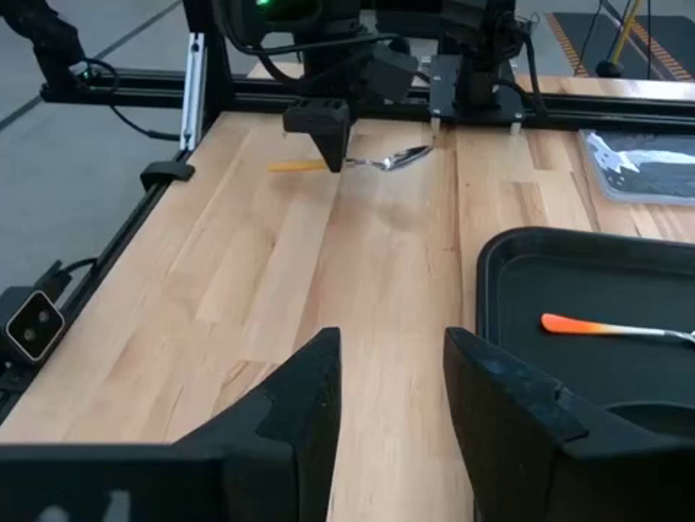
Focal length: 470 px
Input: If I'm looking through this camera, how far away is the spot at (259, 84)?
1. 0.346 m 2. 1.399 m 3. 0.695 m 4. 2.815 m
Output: 3.
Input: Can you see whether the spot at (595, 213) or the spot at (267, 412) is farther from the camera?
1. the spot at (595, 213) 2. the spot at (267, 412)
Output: 1.
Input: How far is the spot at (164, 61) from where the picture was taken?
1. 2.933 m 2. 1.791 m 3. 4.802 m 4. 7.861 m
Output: 1.
